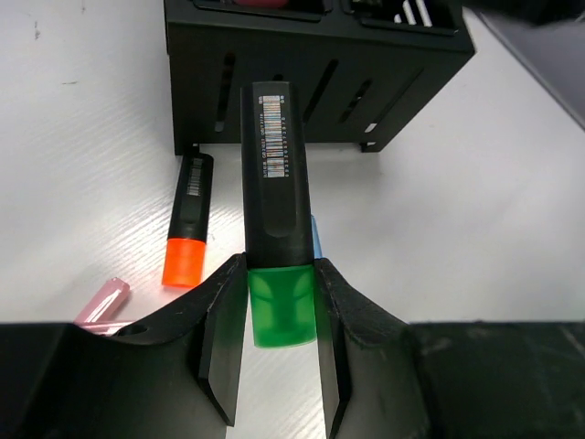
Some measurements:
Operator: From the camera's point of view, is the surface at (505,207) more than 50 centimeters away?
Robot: nope
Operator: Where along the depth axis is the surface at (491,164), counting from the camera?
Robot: approximately 38.5 centimeters
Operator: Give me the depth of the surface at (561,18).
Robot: approximately 13.7 centimeters
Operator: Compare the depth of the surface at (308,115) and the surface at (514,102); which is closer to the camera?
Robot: the surface at (308,115)
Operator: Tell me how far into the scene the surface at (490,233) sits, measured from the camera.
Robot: approximately 35.3 centimeters
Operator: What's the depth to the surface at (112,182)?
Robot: approximately 26.4 centimeters
